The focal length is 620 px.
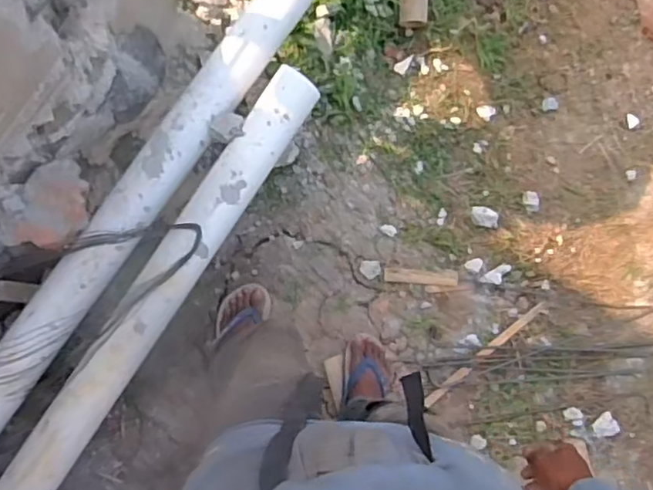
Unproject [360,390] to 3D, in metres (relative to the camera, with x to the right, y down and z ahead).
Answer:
(0.078, 0.322, 1.348)

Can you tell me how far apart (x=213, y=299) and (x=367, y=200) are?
0.398 meters

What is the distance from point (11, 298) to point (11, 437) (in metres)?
0.280

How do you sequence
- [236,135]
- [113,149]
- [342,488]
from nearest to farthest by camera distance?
[342,488] → [236,135] → [113,149]

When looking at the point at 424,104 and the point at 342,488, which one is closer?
the point at 342,488

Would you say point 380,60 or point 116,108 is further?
point 380,60

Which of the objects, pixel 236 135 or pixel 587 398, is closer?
pixel 236 135

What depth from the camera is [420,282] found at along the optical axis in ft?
4.558

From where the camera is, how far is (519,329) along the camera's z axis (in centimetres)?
140.3

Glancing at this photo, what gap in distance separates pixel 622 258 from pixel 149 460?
46.04 inches

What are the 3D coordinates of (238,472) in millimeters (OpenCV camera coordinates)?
(-72, 192, 527)

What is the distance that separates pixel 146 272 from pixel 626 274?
41.81 inches

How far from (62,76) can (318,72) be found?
1.806ft

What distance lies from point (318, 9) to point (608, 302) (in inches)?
37.25

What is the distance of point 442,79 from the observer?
4.659ft

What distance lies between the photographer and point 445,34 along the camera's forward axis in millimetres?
1415

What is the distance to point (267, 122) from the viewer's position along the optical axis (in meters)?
1.135

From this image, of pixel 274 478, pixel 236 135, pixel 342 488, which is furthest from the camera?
pixel 236 135

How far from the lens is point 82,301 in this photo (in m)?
1.154

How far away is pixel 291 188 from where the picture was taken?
139.3 cm

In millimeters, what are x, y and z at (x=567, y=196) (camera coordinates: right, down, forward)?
(575, -116, 1414)

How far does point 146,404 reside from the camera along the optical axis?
4.541 ft

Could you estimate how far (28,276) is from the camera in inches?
50.91
